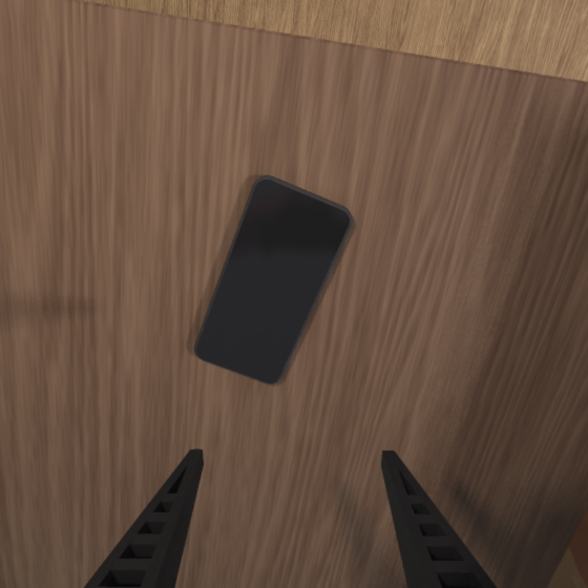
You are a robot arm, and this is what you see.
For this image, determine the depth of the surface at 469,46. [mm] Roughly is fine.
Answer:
909 millimetres
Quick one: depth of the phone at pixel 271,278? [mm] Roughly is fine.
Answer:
289 millimetres
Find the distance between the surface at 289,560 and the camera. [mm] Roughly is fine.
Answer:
392 millimetres
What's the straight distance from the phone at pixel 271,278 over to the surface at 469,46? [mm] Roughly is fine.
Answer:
896 millimetres
